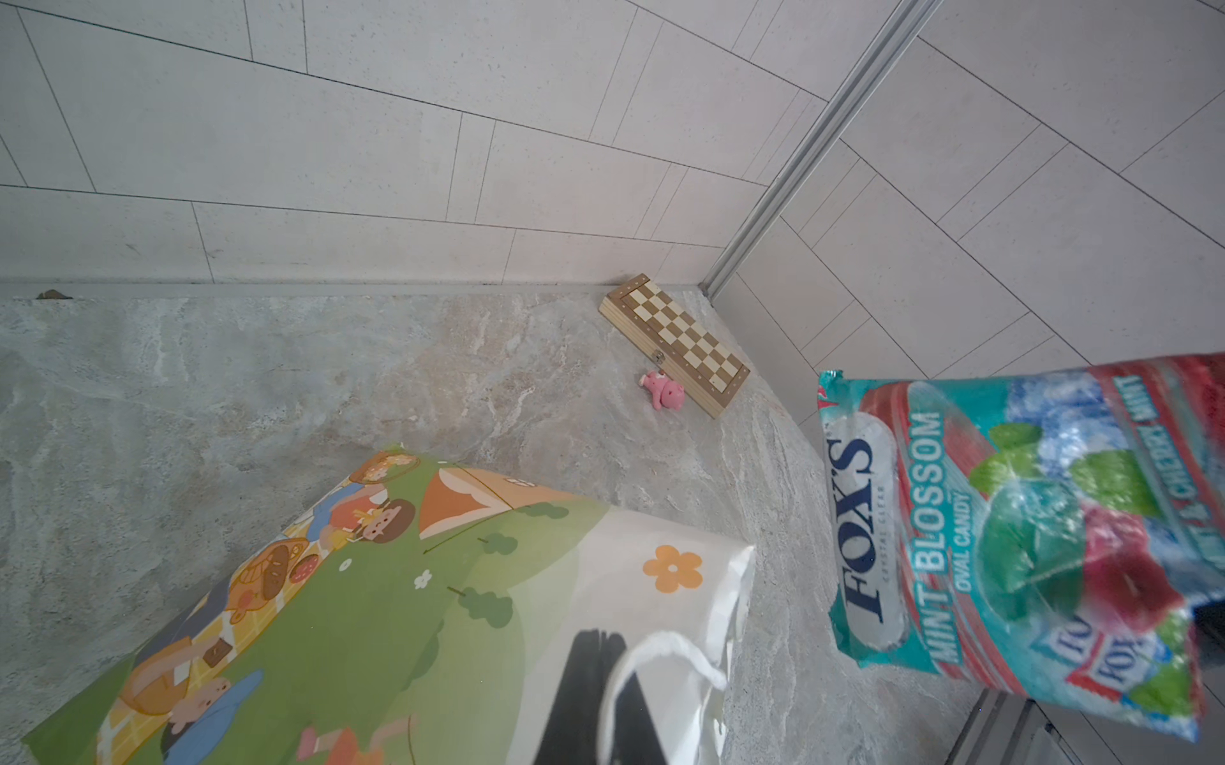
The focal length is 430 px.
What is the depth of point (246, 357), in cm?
40.8
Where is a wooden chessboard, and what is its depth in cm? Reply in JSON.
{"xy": [695, 359], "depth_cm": 66.3}
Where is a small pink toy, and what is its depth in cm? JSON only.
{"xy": [665, 389], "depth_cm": 61.4}
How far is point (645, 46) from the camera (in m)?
0.475
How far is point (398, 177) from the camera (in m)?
0.464
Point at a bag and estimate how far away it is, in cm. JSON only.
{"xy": [954, 466], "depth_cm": 15.6}
